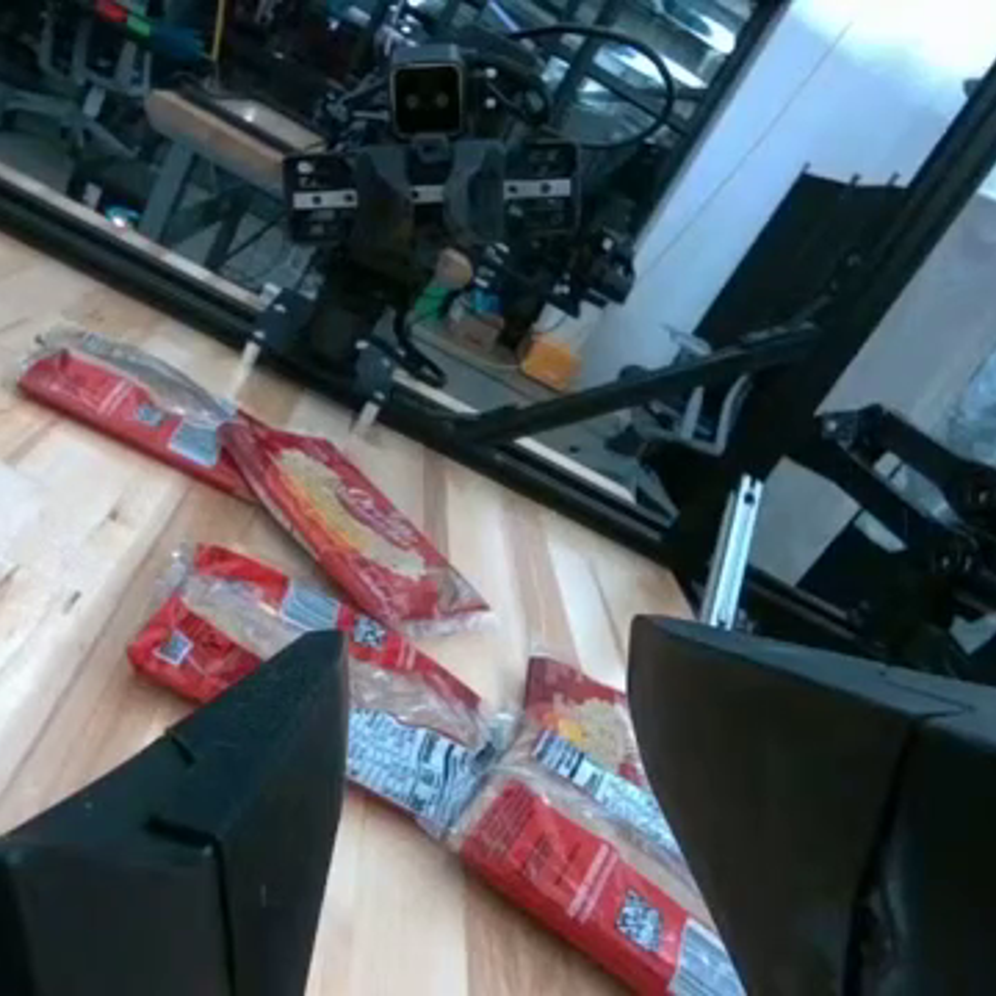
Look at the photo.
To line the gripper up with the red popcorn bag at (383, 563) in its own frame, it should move 0.021 metres left and 0.145 metres down.
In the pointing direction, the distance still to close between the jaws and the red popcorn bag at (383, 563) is 0.367 metres.
